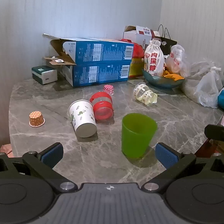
Query: Grasp planning: width of the white paper cup at (82,118)? [cm] Round it. Answer in a sentence.
Result: The true width of the white paper cup at (82,118) is 6cm.
Query: Depth check: which is nearer the camera, the green plastic cup at (137,135) or the grey marble desk at (176,126)? Answer in a sentence.
Result: Of the green plastic cup at (137,135) and the grey marble desk at (176,126), the shallower in depth is the green plastic cup.
Query: Does the green plastic cup at (137,135) measure less than 3cm from side to side? Reply YES or NO.
Result: NO
Query: What is the length of the green plastic cup at (137,135) at its widest or tallest, whichever is longer? [cm] Round it. Answer in a sentence.
Result: From one end to the other, the green plastic cup at (137,135) is roughly 10cm.
Query: Give an estimate of the overall length of the white paper cup at (82,118). [cm] Round it. Answer in a sentence.
Result: At full length, the white paper cup at (82,118) measures close to 10cm.
Query: Depth of the white paper cup at (82,118) from the viewer? [cm] Round it. Answer in a sentence.
Result: From the viewpoint of this photo, the white paper cup at (82,118) is 33cm away.
